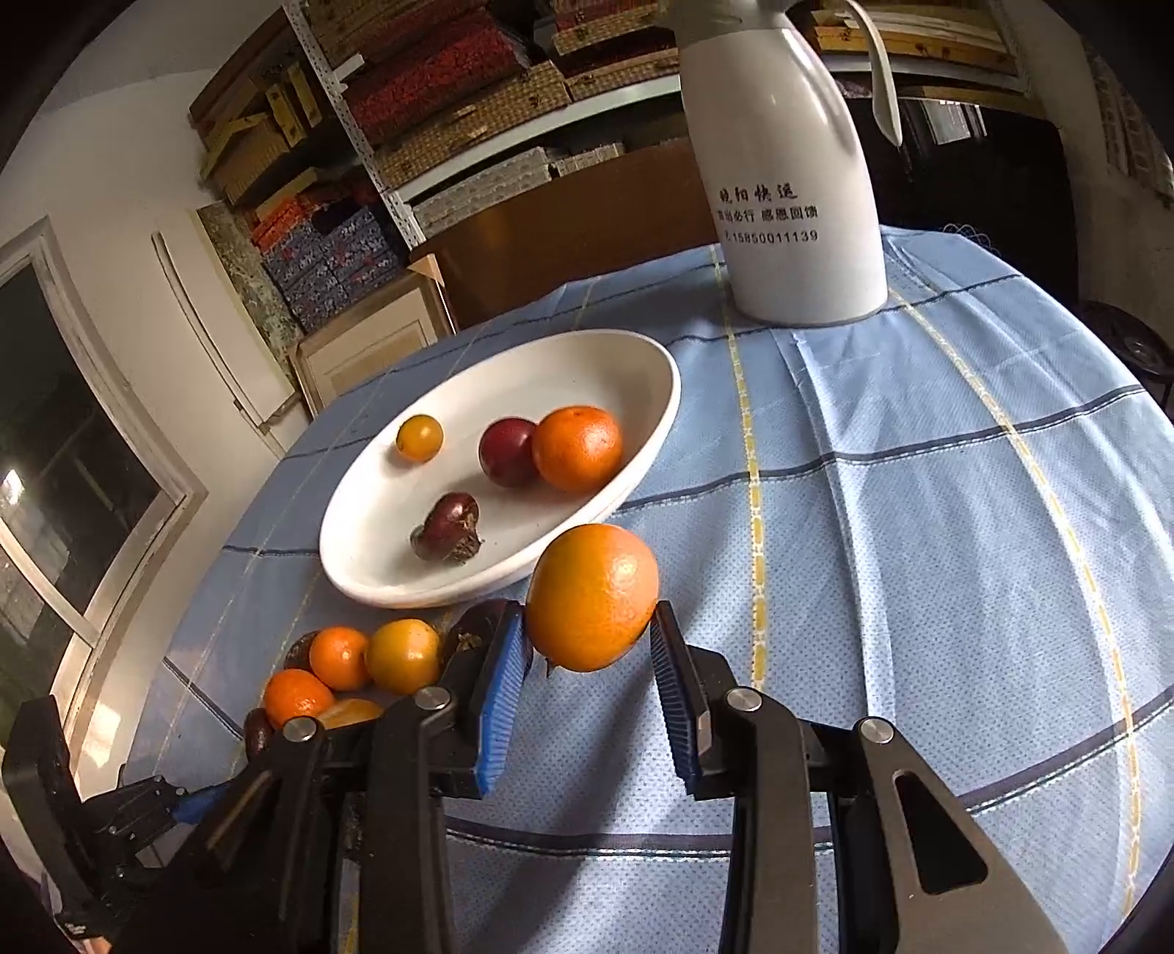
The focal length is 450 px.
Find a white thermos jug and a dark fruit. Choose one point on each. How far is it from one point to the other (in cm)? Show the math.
White thermos jug: at (776, 147), depth ≈ 21.3 cm
Dark fruit: at (503, 452), depth ≈ 24.9 cm
Gap in the image plane ≈ 27.0 cm
Depth gap = 24.9 - 21.3 = 3.6 cm
Straight-line distance = sqrt(gap in the image plane^2 + depth gap^2) = sqrt(27.0^2 + 3.6^2) = 27.2 cm
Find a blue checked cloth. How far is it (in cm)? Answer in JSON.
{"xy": [952, 472], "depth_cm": 16.5}
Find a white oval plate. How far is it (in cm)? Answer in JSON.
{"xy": [621, 372], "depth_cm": 30.7}
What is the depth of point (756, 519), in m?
0.20
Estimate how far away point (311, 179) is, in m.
1.00
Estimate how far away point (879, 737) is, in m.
0.06
